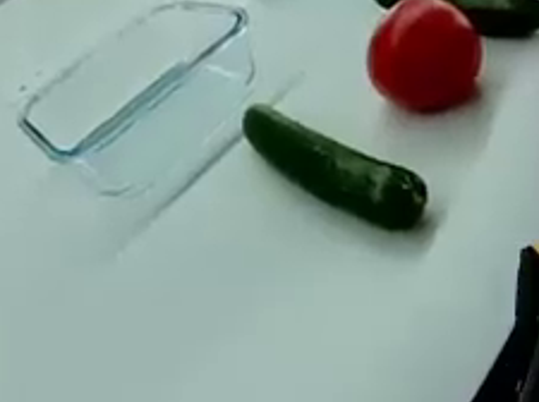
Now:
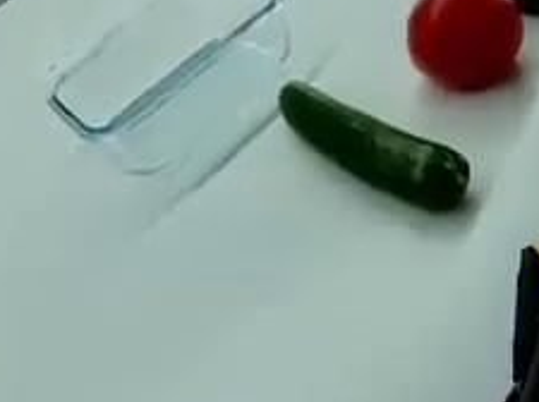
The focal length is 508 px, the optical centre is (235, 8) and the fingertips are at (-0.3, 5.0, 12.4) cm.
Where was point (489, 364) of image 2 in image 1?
[450, 377]
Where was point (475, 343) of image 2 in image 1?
[436, 358]
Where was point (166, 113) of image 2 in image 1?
[133, 136]
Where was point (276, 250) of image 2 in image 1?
[242, 268]
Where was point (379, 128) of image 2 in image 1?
[340, 150]
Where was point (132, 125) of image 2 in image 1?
[100, 147]
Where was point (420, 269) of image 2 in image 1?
[381, 287]
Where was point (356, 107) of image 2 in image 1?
[318, 130]
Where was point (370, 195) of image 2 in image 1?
[332, 215]
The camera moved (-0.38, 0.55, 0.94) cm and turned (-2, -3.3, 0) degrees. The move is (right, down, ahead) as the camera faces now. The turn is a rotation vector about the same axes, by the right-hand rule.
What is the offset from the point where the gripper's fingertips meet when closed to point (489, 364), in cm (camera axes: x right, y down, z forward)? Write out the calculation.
Same point in image 1: (450, 377)
Lens distortion: too large to triangulate
Depth ~ 14.7 cm
Right of the camera ~ 10.2 cm
Down from the camera ~ 14.3 cm
From the fingertips = (right, down, depth) - fingertips = (10.2, 14.3, 14.7) - (-0.3, 5.0, 12.4) = (10.5, 9.3, 2.3) cm
Between the fingers? no
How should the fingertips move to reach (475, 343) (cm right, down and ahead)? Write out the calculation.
Same point in image 1: (436, 358)
Lens distortion: too large to triangulate
Depth ~ 15.9 cm
Right of the camera ~ 10.0 cm
Down from the camera ~ 13.9 cm
From the fingertips = (right, down, depth) - fingertips = (10.0, 13.9, 15.9) - (-0.3, 5.0, 12.4) = (10.3, 8.9, 3.5) cm
Between the fingers? no
